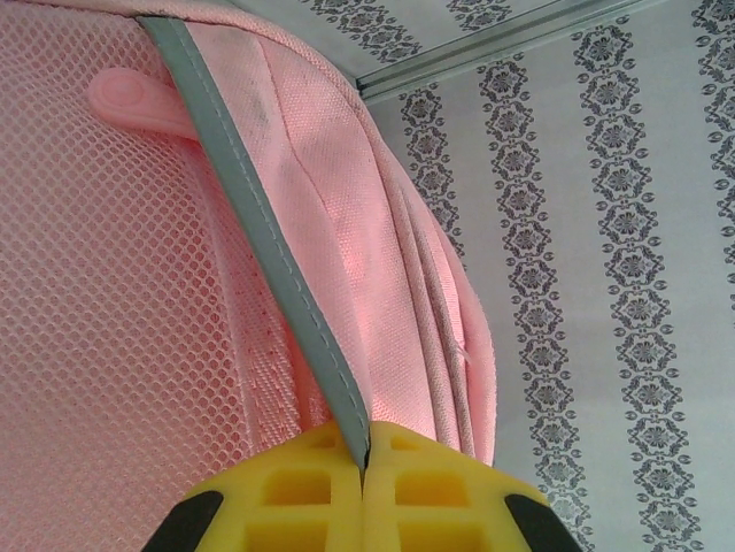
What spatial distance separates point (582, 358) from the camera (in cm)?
65.7

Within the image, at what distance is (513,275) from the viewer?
0.695 meters

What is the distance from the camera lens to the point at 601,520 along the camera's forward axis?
66.4 centimetres

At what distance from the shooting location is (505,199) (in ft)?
2.264

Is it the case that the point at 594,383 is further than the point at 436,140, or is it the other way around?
the point at 436,140

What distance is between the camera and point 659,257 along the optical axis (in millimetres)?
599

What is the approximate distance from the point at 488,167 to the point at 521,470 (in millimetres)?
481

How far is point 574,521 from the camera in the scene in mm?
682

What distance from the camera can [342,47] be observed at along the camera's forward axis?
64.3 cm

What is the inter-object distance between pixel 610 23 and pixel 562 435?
586mm

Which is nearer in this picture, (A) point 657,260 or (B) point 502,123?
(A) point 657,260

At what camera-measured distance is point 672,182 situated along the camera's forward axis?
1.918 feet

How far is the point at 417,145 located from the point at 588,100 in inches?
10.16

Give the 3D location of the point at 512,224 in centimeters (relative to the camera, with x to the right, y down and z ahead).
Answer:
(23.3, -8.4, 68.9)

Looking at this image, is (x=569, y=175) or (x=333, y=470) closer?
(x=333, y=470)

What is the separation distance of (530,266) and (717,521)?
16.28 inches

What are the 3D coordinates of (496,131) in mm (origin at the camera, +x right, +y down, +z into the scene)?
(209, -226, 688)
